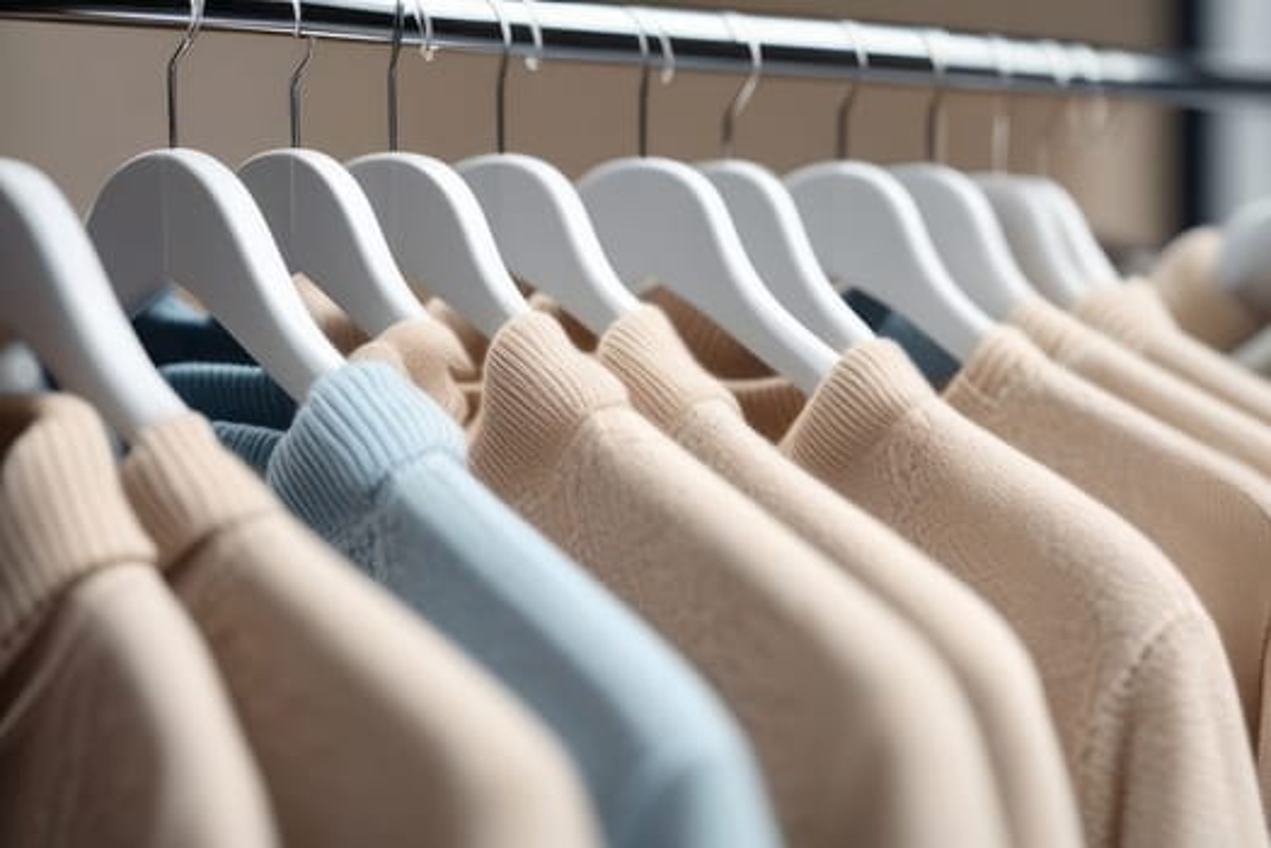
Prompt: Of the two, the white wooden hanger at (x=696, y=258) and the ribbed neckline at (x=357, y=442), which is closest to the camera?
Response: the ribbed neckline

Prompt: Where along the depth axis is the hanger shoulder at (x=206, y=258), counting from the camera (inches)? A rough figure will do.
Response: approx. 56 inches

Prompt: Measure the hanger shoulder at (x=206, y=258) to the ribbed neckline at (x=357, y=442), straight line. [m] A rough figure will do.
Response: approx. 0.20 metres

